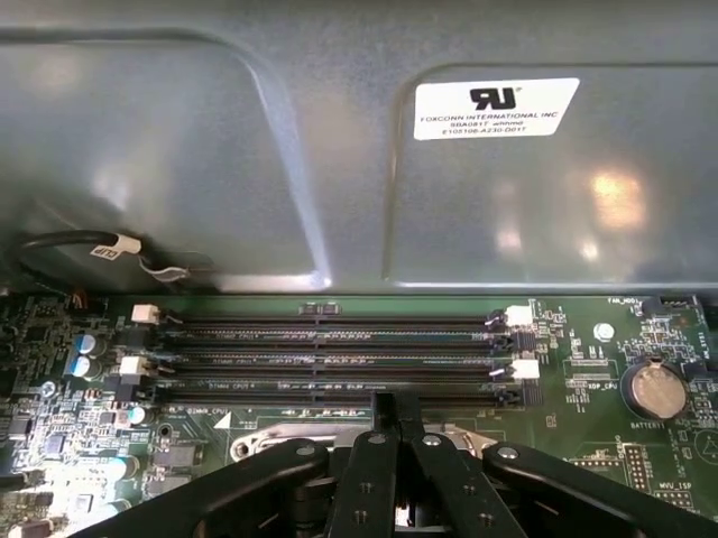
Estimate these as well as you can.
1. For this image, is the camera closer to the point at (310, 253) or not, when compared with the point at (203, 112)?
No.
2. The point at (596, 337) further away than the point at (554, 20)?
Yes.
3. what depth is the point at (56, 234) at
139 mm.
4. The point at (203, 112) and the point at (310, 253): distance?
76 mm.
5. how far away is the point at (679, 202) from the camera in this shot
120 mm.
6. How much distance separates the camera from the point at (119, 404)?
176 mm.
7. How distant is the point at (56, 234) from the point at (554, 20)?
147 mm.
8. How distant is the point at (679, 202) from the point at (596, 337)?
77 mm.
